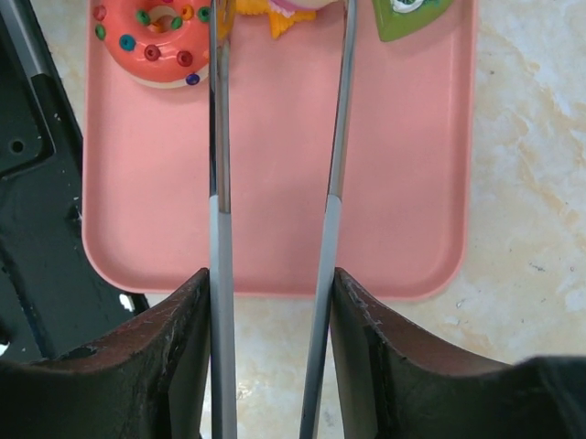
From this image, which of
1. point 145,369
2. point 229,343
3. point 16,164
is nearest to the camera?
point 145,369

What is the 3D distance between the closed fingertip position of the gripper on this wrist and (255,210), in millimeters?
93

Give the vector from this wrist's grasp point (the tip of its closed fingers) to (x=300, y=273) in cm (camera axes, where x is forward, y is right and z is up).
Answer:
(8.9, 1.2, -1.1)

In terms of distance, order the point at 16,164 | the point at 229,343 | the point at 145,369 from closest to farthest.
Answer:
the point at 145,369, the point at 229,343, the point at 16,164

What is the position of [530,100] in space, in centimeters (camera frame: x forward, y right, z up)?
(24.0, 14.3, 7.2)

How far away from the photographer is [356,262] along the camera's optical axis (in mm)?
238

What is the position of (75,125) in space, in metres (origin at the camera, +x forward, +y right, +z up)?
(0.238, -0.133, 0.057)

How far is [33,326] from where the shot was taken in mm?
232

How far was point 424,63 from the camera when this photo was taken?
0.23 metres

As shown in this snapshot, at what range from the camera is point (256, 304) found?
240 millimetres

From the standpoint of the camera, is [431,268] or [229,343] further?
[431,268]

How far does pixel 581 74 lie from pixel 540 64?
0.03 metres

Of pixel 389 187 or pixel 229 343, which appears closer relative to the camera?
pixel 229 343

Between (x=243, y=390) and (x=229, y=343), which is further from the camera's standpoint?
(x=243, y=390)

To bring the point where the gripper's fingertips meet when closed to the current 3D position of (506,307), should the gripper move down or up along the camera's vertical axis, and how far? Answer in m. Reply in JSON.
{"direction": "down", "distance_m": 0.032}

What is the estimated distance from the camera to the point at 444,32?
0.23m

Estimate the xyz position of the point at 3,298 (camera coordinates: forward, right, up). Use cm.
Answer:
(22.9, -17.3, -4.7)

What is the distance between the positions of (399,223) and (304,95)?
95mm

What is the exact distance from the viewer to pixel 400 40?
234mm

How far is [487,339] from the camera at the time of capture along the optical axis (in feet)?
0.80

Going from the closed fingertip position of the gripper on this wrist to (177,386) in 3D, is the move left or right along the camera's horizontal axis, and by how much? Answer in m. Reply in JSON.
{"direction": "left", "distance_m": 0.018}

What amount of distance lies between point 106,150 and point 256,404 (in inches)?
7.02

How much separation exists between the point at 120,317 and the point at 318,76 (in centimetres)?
18.8

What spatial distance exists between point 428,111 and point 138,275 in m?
0.20

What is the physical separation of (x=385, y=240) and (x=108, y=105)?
182 mm

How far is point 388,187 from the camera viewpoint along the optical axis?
237 mm

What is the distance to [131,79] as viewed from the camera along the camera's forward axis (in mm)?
231
